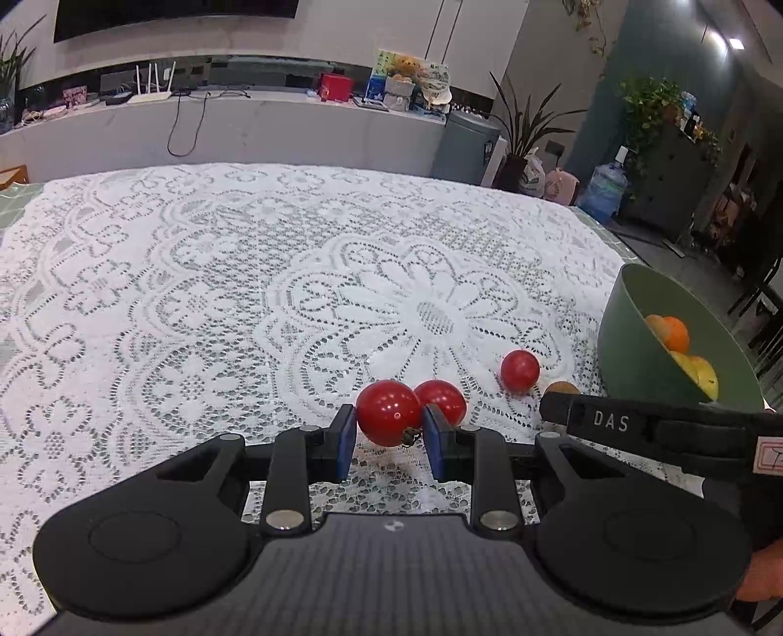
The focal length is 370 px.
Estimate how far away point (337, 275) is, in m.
0.297
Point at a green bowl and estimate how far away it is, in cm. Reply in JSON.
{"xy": [637, 367], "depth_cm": 21.9}
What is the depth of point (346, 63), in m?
1.446
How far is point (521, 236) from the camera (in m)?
0.466
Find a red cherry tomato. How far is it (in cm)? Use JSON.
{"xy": [441, 394], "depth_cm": 19.5}
